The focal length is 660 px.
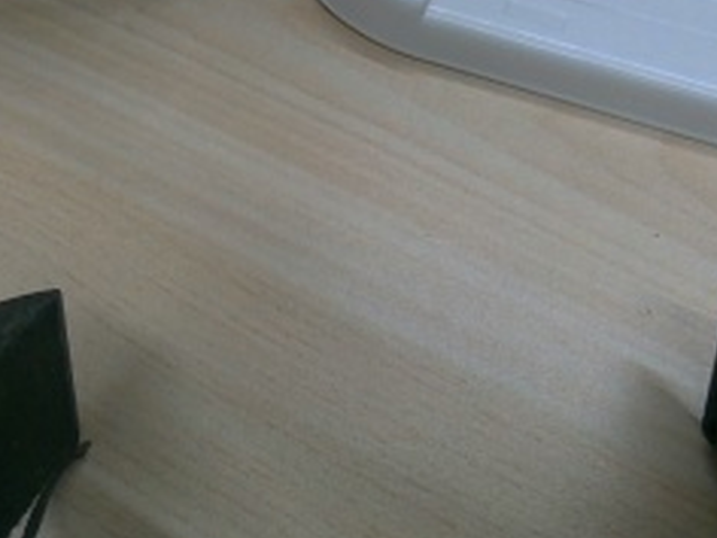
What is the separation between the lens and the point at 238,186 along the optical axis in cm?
11.6

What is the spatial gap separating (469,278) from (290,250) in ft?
0.098

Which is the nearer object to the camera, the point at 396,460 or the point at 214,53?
the point at 396,460

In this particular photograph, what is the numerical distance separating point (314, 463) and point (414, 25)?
0.083m

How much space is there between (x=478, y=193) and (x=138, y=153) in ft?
0.202

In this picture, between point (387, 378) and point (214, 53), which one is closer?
point (387, 378)

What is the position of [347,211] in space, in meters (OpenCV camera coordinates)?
(-0.002, -0.010, 0.114)

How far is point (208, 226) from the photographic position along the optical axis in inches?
4.41

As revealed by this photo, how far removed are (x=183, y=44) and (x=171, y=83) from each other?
0.011m

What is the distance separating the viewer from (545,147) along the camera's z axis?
0.400 ft

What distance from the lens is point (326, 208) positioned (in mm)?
114

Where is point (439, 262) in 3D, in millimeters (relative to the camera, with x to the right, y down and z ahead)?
(13, -1, 110)

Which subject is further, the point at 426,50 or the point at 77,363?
the point at 426,50

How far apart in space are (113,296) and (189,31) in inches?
2.36

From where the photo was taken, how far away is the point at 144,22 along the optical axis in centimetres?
13.4

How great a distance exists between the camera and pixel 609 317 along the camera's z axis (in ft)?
0.350

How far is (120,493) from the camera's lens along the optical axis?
91 mm

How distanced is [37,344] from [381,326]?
2.00 inches

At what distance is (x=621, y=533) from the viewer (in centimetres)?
9.2

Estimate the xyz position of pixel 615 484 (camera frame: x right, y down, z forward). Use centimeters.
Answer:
(3.6, 3.0, 9.4)

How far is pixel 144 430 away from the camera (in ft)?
0.314
